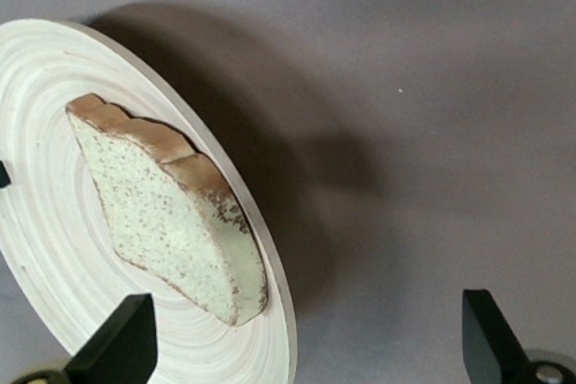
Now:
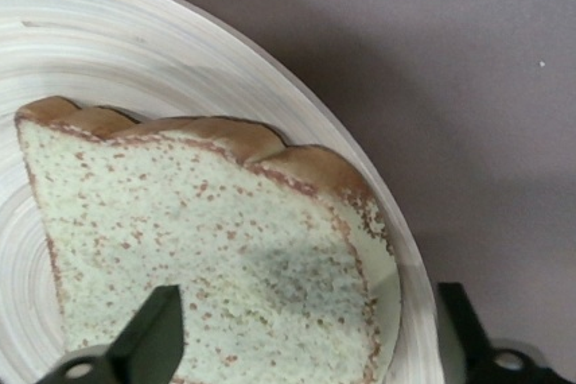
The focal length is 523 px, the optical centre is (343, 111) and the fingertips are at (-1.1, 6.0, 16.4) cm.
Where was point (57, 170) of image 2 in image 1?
[89, 143]
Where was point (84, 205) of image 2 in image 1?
[104, 166]
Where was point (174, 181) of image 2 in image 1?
[135, 163]
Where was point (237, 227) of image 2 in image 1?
[165, 198]
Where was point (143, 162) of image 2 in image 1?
[121, 149]
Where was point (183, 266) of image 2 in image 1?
[151, 213]
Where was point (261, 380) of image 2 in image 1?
[198, 291]
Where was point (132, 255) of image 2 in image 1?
[130, 200]
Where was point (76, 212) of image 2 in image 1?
[102, 169]
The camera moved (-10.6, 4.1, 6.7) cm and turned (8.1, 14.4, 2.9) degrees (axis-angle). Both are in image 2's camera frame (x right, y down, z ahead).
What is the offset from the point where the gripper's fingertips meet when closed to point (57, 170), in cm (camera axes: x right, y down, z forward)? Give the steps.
In image 1: (89, 143)
Lens distortion: small
Corrected for the turn = (89, 143) rotated by (-8.1, -14.4, -2.9) degrees = (-105, 251)
Parallax in x = -105 − 57 = -162 px
Pixels from centre = -105 − 343 = -448 px
Depth = (focal length × move right − pixels from centre × move ahead) / parallax = (523 × (-10.6) − (-448) × 6.7) / (-162) = (-5543.8 − (-3001.6)) / (-162) = -2542.2 / (-162) = 15.7 cm
Right of the camera = (x − centre x) × depth / focal length = (57 − 343) × 15.7 / 523 = -8.6 cm
Down from the camera = (y − centre y) × depth / focal length = (170 − 111) × 15.7 / 523 = 1.8 cm
From the fingertips = (right, down, depth) − fingertips = (-8.6, 1.8, 15.7) − (-1.1, 6.0, 16.4) = (-7.5, -4.2, -0.7) cm
If I closed now, would that point be between the fingertips? no
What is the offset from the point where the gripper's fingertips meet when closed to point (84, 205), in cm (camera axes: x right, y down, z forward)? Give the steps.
In image 1: (104, 166)
Lens distortion: small
Corrected for the turn = (104, 166) rotated by (-8.1, -14.4, -2.9) degrees = (-85, 278)
Parallax in x = -85 − 84 = -169 px
Pixels from centre = -85 − 343 = -428 px
Depth = (focal length × move right − pixels from centre × move ahead) / parallax = (523 × (-10.6) − (-428) × 6.7) / (-169) = (-5543.8 − (-2867.6)) / (-169) = -2676.2 / (-169) = 15.8 cm
Right of the camera = (x − centre x) × depth / focal length = (84 − 343) × 15.8 / 523 = -7.8 cm
Down from the camera = (y − centre y) × depth / focal length = (205 − 111) × 15.8 / 523 = 2.8 cm
From the fingertips = (right, down, depth) − fingertips = (-7.8, 2.8, 15.8) − (-1.1, 6.0, 16.4) = (-6.7, -3.2, -0.6) cm
If I closed now, would that point be between the fingertips? no
